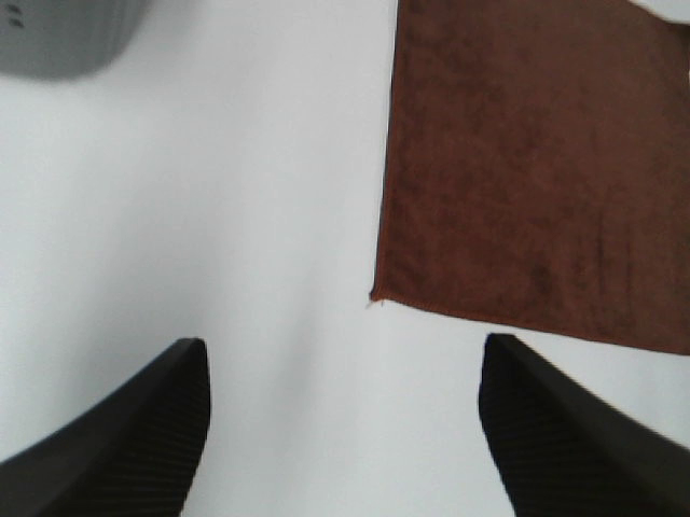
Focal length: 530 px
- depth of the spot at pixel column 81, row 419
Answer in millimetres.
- Looks like 84 millimetres.
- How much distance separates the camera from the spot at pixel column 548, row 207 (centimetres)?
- 39.0 centimetres.
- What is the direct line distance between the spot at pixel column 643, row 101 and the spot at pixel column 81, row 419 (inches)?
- They're about 20.2 inches apart.
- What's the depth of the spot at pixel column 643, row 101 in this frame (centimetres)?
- It's 47.1 centimetres away.
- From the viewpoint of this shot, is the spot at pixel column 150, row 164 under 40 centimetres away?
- yes
